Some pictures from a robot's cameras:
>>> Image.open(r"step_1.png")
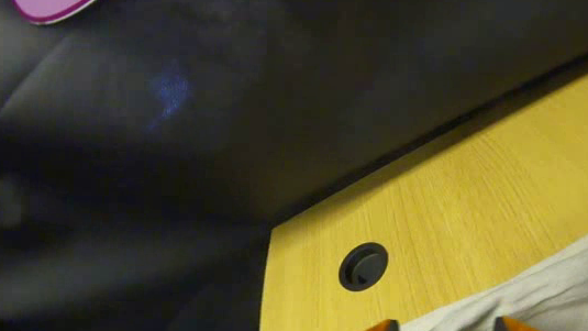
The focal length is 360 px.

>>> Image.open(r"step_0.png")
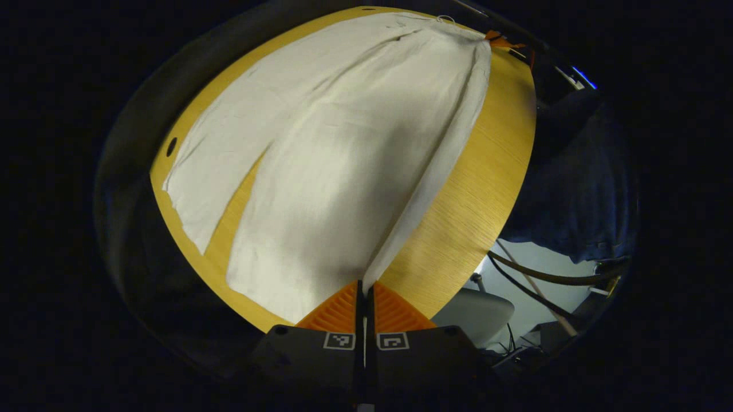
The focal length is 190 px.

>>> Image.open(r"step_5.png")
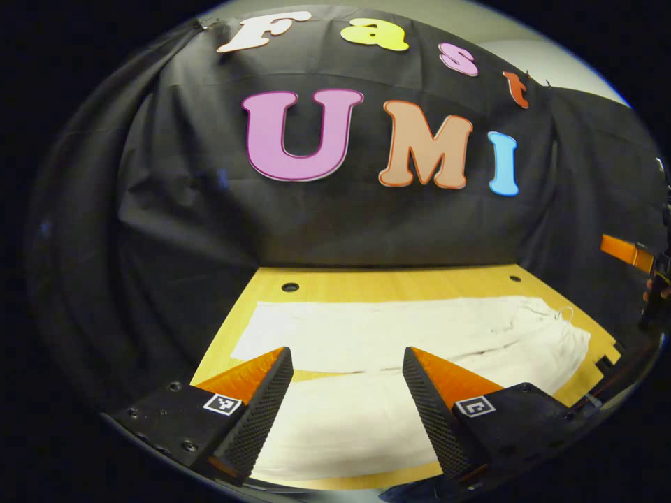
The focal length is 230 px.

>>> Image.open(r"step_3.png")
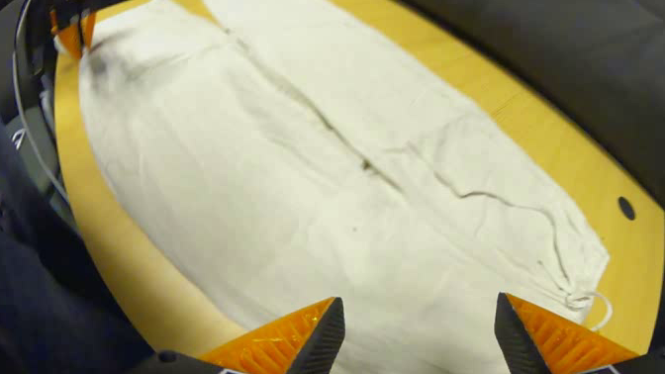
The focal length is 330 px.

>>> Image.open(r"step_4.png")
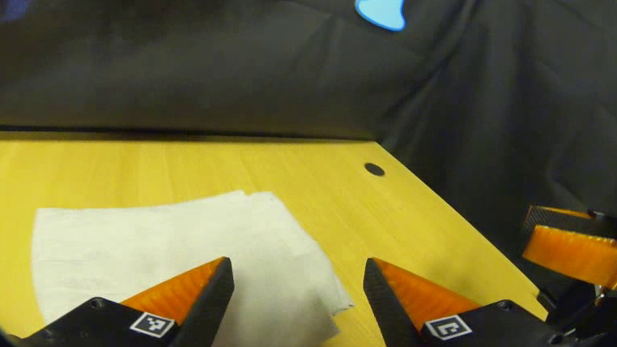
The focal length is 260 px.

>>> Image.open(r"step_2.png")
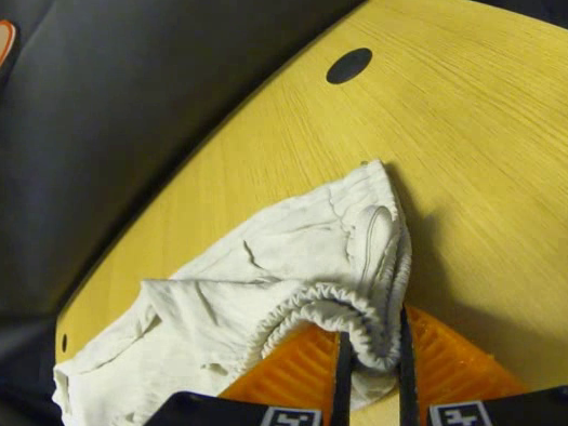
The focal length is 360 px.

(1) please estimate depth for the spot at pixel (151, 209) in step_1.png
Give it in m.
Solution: Around 0.394 m.
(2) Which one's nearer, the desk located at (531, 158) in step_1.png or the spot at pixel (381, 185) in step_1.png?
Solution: It looks like the desk located at (531, 158) in step_1.png is nearer.
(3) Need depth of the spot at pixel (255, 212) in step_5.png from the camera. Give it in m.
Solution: It's 0.588 m away.
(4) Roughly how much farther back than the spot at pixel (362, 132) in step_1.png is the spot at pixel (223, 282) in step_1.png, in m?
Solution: Estimated 0.096 m.
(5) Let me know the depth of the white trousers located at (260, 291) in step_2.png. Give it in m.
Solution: I'd say 0.203 m.
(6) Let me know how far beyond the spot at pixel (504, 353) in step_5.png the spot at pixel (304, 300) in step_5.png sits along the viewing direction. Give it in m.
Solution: The gap is 0.232 m.
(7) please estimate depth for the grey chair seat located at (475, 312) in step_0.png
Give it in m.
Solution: Approximately 0.411 m.
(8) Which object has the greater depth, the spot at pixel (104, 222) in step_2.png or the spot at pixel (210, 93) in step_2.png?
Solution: Probably the spot at pixel (104, 222) in step_2.png.
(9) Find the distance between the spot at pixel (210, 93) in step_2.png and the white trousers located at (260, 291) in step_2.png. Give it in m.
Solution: Roughly 0.284 m in a straight line.
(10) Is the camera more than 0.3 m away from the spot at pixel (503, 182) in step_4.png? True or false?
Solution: true
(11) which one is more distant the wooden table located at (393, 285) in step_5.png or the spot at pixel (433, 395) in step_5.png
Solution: Looks like the wooden table located at (393, 285) in step_5.png.
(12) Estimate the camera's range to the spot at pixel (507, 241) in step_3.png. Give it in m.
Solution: It's 0.275 m away.
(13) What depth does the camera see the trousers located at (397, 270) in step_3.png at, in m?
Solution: It's roughly 0.255 m from the lens.
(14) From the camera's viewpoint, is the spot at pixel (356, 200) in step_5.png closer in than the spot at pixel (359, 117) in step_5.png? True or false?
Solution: false
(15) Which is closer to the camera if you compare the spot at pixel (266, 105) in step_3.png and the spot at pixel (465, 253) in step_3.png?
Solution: The spot at pixel (465, 253) in step_3.png is the nearer one.
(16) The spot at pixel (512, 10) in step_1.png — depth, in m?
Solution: I'd say 0.244 m.
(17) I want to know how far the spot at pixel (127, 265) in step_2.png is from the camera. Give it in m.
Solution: 0.441 m or so.
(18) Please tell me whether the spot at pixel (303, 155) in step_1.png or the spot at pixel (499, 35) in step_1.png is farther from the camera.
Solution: The more distant is the spot at pixel (303, 155) in step_1.png.
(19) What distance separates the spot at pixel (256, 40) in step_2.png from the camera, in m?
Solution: 0.344 m.
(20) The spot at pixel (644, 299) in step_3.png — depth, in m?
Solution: I'd estimate 0.247 m.
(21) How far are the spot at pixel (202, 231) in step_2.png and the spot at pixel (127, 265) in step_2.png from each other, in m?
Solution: Around 0.194 m.
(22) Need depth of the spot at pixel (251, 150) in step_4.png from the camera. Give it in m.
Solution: The spot at pixel (251, 150) in step_4.png sits about 0.492 m away.
